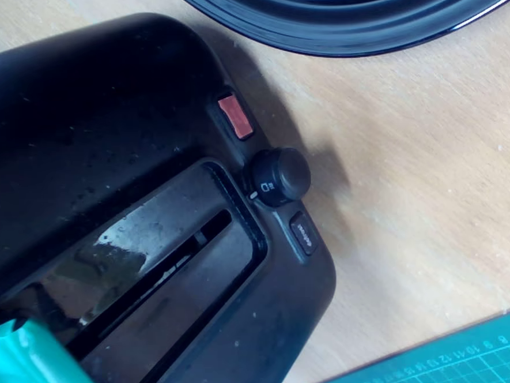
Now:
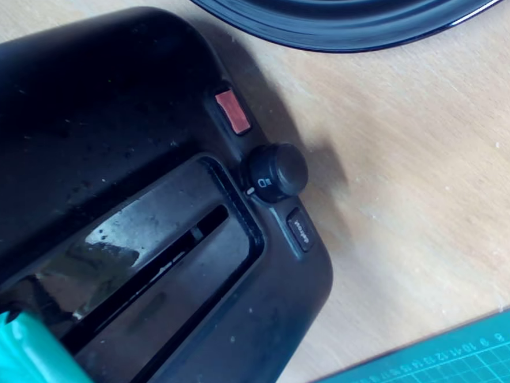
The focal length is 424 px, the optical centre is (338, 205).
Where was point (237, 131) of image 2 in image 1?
[239, 135]
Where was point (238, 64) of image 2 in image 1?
[240, 68]
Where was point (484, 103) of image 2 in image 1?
[486, 106]
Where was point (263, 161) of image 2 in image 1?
[266, 166]
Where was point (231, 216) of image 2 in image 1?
[234, 221]
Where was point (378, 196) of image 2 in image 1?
[381, 199]
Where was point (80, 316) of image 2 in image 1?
[85, 323]
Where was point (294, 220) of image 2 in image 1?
[297, 223]
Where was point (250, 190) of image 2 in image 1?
[254, 194]
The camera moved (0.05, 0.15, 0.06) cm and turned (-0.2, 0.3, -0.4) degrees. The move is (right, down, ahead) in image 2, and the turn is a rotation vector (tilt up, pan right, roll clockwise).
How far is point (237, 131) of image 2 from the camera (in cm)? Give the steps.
In image 1: (239, 135)
Lens distortion: small
Corrected for the turn = (239, 135) rotated by (0.2, -0.3, 0.4) degrees = (237, 133)
Disparity in y = 133 - 131 = 2 px, too small to triangulate
Depth ~ 25.9 cm
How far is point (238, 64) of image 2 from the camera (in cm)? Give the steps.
In image 1: (240, 68)
Lens distortion: small
Corrected for the turn = (240, 68) rotated by (0.2, -0.3, 0.4) degrees = (239, 66)
Disparity in y = 66 - 64 = 2 px, too small to triangulate
Depth ~ 30.8 cm
